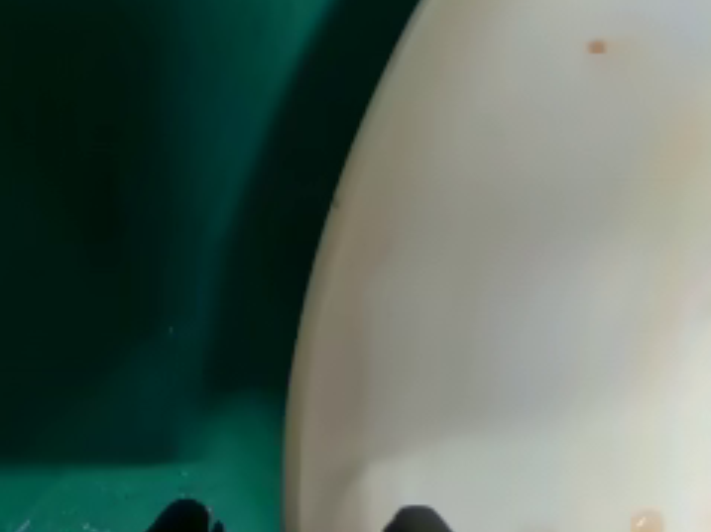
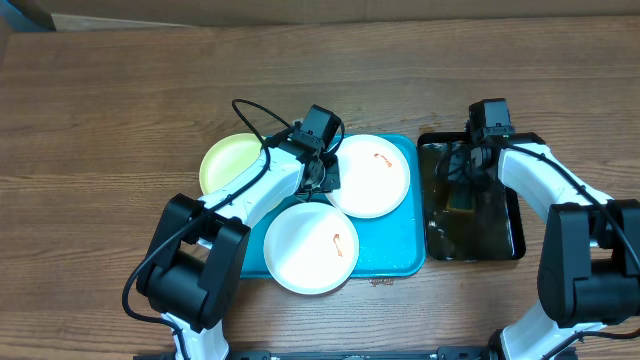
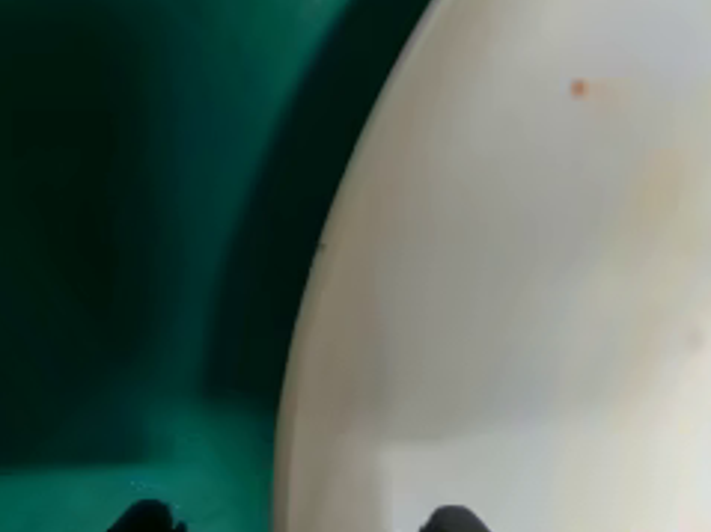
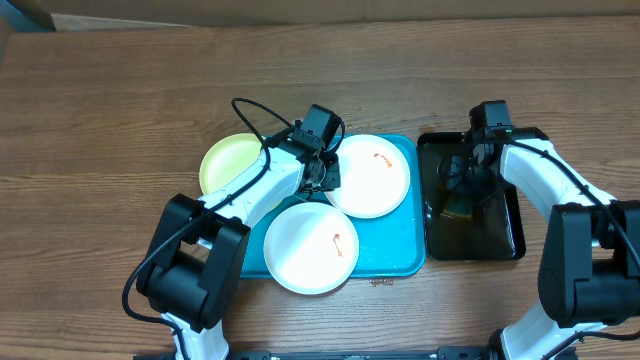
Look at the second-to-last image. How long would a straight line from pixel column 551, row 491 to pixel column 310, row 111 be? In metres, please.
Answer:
Straight line: 0.055 m.
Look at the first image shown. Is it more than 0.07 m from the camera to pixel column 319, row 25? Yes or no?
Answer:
yes
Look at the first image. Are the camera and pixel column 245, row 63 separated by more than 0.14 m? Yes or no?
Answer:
no
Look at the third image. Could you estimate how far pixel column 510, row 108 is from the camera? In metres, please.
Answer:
About 0.105 m.
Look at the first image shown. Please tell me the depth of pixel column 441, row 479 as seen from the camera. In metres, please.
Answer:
Somewhere near 0.117 m.
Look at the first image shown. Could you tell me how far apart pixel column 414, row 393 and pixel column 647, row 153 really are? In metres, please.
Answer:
Somewhere around 0.039 m.
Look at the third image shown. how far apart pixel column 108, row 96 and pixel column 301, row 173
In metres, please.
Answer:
About 0.022 m, straight-line.
